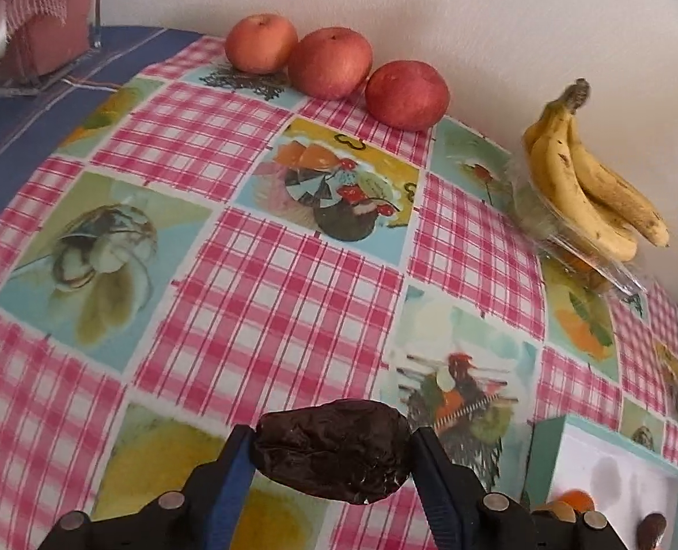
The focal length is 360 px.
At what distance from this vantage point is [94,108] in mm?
241

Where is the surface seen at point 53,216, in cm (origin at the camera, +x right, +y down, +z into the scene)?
(-19.3, -5.1, 18.3)

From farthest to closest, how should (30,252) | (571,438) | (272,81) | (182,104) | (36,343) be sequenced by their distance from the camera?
(272,81) > (182,104) > (571,438) > (30,252) > (36,343)

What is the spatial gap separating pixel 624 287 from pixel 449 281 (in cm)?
20.5

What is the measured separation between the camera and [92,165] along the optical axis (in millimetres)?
209

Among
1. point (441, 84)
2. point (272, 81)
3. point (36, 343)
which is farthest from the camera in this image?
point (272, 81)

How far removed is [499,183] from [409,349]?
0.752 feet

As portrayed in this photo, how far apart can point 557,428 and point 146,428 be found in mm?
242

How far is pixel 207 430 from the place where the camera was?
0.15 m

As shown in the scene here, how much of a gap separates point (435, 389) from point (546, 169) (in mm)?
197

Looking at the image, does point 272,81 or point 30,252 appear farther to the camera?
point 272,81

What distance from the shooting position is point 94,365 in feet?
0.49

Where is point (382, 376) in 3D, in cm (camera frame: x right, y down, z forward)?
(2.5, 5.7, 19.3)

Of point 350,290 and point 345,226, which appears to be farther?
point 345,226

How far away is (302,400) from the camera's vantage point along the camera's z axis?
0.571ft

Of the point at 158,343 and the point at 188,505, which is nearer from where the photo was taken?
the point at 188,505

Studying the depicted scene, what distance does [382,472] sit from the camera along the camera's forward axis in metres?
0.10

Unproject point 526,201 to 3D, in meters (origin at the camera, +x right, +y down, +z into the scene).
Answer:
(0.159, -0.070, 0.270)

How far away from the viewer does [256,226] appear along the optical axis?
0.713 feet

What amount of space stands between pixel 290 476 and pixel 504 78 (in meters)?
0.41

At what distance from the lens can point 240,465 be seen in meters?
0.09

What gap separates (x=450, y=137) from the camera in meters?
0.35

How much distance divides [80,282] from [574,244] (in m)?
0.37
